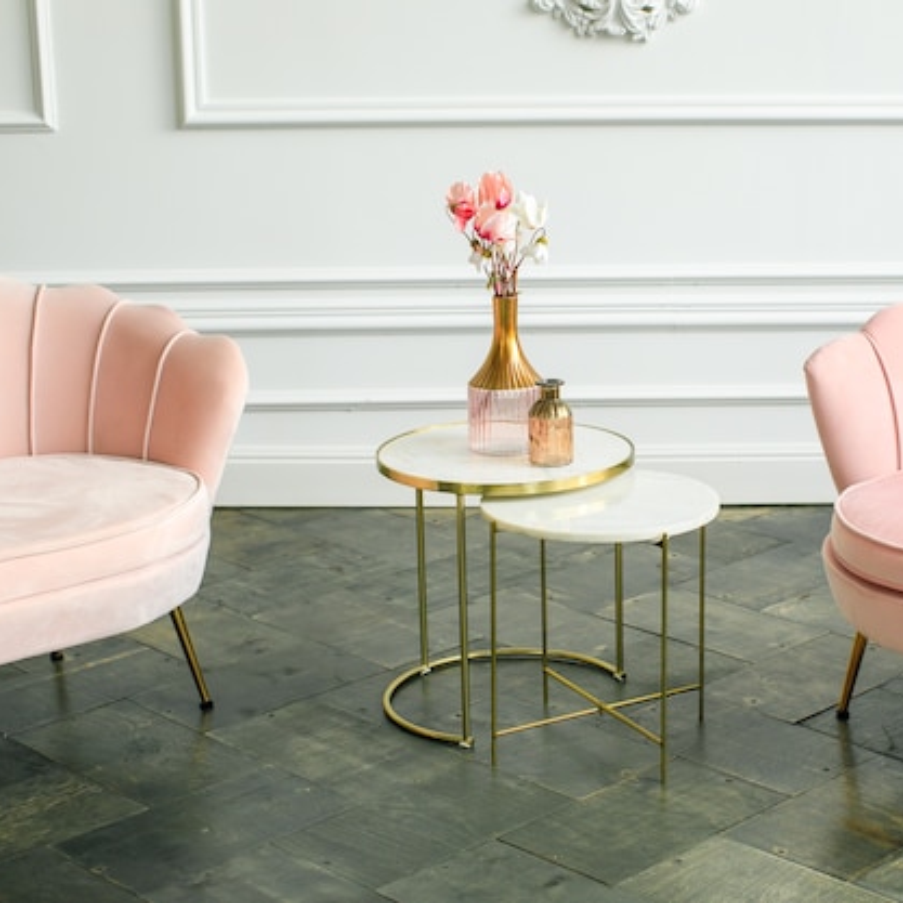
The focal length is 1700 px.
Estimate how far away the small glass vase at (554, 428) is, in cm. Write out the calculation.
Edges: (550, 378), (550, 467)
True size ≈ 15.5 cm
Apparent size = 467 − 378 = 89 px
Depth = focal length × true size ÷ apparent size = 1700 × 15.5 ÷ 89 = 296.1 cm
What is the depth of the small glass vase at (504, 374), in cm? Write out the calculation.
Edges: (517, 293), (485, 454)
True size ≈ 29.5 cm
Apparent size = √((517 − 485)² + (454 − 293)²) = 164 px
Depth = focal length × true size ÷ apparent size = 1700 × 29.5 ÷ 164 = 305.8 cm
